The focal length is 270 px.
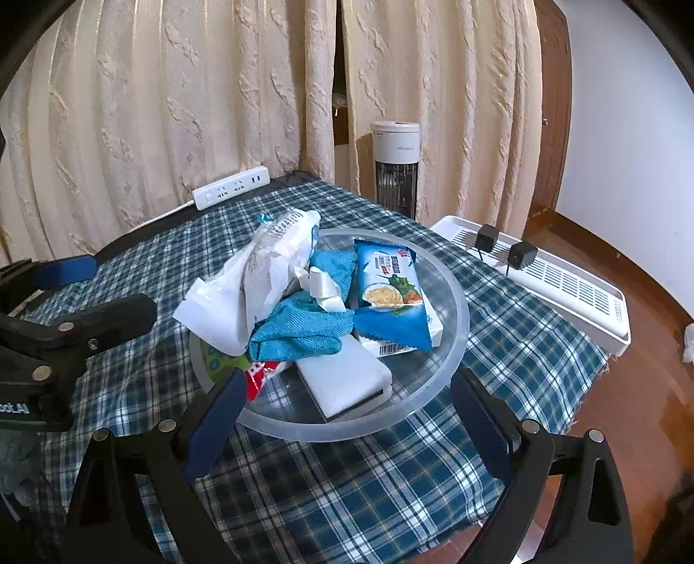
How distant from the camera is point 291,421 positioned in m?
0.163

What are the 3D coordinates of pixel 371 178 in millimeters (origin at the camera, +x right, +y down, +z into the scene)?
(63, -305, 656)

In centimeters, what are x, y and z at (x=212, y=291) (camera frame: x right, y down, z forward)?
(-7.7, -0.1, 13.8)

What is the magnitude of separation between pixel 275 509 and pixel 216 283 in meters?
0.141

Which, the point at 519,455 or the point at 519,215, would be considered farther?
the point at 519,215

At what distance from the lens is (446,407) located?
15.9 cm

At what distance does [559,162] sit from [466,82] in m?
1.693

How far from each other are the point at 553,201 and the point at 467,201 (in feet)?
5.458

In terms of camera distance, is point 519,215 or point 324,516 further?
point 519,215

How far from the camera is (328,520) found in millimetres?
111

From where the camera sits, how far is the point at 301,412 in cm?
16.9

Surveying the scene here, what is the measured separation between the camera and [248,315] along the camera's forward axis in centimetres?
15.3

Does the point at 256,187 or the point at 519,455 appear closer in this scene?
the point at 519,455

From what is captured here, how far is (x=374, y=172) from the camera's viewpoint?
25.14 inches

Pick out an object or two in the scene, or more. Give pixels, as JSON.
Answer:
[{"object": "clear bowl", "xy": [451, 360]}]

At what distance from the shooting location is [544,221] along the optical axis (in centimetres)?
179.5

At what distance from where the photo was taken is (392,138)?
1.741 ft

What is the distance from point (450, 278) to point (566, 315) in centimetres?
36.9
